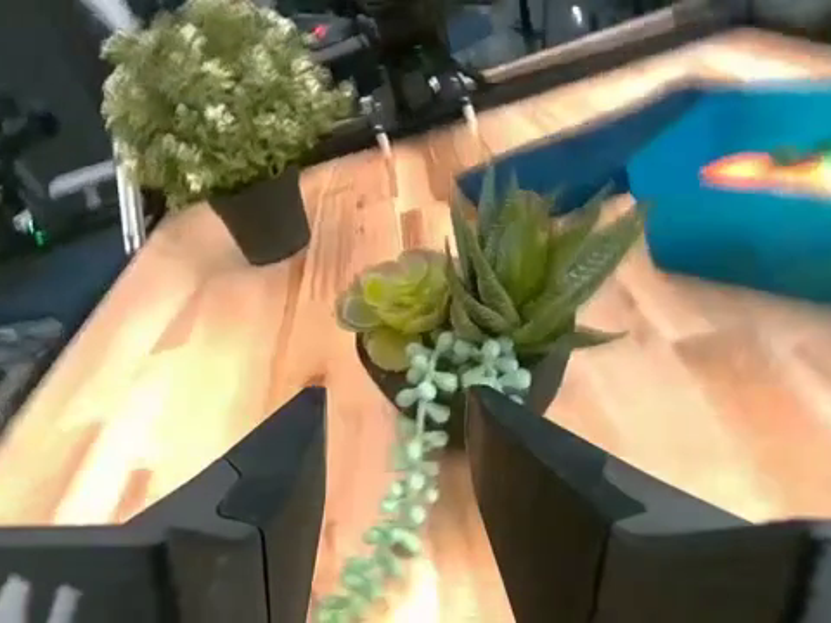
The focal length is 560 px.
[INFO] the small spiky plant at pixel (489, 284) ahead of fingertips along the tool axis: 10.7 cm.
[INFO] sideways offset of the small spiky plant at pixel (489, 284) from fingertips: Right 4.1 cm.
